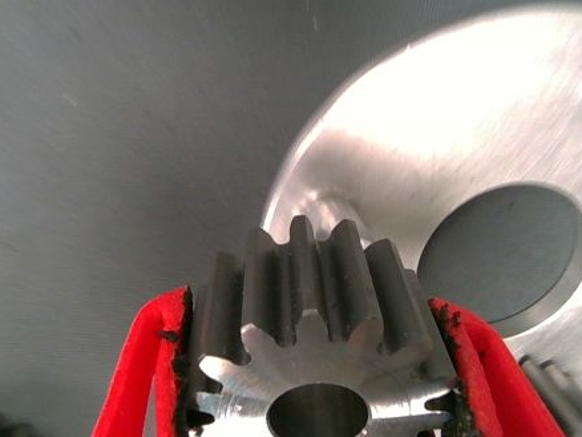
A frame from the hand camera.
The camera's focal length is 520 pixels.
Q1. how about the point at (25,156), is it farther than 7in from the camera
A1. nope

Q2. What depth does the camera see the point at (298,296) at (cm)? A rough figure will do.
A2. ~8cm

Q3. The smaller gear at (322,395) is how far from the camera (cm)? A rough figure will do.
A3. ~9cm

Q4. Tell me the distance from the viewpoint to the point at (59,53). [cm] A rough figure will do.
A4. ~11cm

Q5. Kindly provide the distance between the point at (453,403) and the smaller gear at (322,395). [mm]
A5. ~20mm

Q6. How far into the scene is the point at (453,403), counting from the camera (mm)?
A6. ~80mm

